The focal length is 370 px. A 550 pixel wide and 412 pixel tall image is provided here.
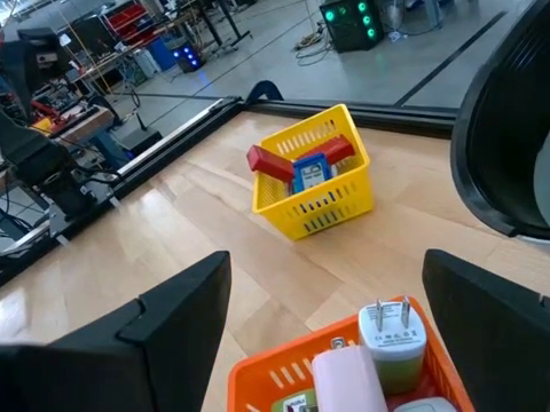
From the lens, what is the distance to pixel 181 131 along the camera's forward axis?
0.820m

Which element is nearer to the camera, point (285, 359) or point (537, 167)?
point (537, 167)

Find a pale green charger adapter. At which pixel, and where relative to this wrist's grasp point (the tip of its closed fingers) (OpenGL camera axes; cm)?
(392,335), offset (3.7, -4.2, -6.0)

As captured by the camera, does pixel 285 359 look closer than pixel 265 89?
Yes

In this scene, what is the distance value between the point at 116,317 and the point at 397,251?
0.868ft

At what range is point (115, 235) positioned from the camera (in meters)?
0.594

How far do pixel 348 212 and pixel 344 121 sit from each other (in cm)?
13.0

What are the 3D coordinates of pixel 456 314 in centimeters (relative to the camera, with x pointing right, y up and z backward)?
(4.3, -2.6, -8.6)

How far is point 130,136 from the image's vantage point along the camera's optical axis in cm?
272.1

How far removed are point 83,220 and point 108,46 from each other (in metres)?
5.961

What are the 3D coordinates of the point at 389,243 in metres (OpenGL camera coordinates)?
(0.097, -0.031, -0.309)

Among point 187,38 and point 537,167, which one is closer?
point 537,167

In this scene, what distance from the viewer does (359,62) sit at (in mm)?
3197

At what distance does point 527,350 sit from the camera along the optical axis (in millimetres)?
63

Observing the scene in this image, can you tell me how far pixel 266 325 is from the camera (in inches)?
12.02

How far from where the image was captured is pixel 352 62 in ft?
10.733

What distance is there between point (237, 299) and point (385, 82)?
2.623 m

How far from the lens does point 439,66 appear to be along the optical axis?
243.4 centimetres
